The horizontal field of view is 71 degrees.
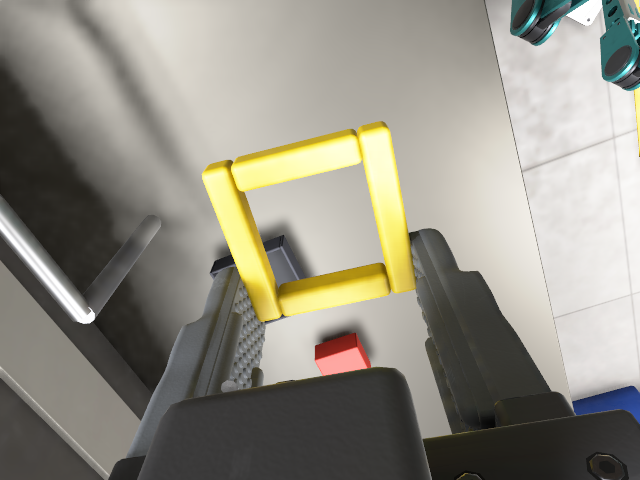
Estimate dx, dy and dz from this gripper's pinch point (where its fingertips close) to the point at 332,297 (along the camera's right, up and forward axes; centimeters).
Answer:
(0.0, -0.4, -0.9)

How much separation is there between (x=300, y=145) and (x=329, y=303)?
0.054 meters

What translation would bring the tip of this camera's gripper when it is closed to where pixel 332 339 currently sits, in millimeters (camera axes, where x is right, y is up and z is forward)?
(11, -108, 395)

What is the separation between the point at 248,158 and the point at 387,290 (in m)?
0.062

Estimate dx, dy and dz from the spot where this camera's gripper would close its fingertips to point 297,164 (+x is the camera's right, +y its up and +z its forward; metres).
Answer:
(-0.011, 0.036, -0.030)

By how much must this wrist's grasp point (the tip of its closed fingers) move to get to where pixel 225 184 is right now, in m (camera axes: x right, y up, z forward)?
(-0.032, 0.031, -0.027)

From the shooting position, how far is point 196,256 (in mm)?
497

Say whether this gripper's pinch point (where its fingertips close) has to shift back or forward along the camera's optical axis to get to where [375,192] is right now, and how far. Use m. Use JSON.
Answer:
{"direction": "back", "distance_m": 0.026}

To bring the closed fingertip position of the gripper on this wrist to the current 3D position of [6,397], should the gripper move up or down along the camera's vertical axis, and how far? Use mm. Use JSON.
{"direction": "down", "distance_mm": 128}

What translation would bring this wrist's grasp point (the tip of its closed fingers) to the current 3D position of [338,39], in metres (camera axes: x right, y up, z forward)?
(0.012, 0.191, 0.236)

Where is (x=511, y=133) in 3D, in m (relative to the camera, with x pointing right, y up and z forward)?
(0.186, 0.103, 0.433)

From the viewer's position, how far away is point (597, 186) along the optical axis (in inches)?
54.09

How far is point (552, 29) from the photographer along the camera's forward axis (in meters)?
0.763

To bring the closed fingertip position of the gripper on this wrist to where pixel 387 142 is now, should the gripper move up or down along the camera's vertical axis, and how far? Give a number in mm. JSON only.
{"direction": "up", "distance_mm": 42}

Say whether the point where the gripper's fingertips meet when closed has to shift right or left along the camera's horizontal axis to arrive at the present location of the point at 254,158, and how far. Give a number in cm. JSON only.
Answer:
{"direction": "left", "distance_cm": 2.3}

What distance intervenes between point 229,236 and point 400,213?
53 mm

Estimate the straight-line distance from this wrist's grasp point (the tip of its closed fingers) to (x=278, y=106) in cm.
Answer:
30.2

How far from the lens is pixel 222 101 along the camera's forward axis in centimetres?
41.9

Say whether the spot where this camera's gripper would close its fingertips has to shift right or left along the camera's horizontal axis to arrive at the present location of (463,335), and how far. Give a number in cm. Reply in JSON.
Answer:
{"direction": "right", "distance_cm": 2.8}

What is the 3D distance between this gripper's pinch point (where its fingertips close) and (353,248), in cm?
33.6
